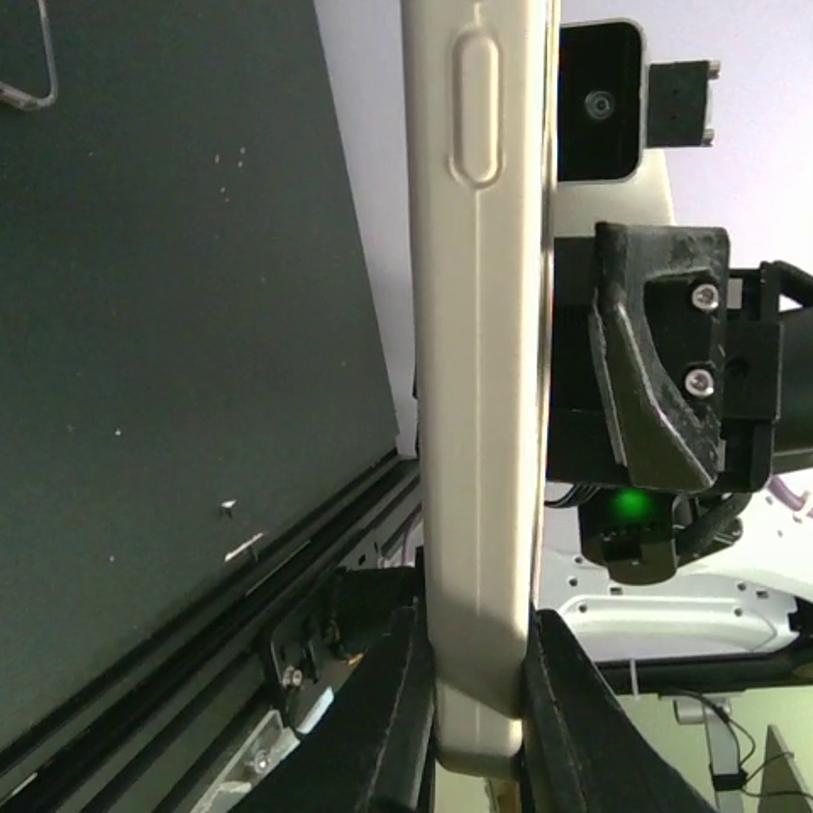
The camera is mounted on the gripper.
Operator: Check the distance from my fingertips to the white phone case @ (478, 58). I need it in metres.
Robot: 0.074 m.
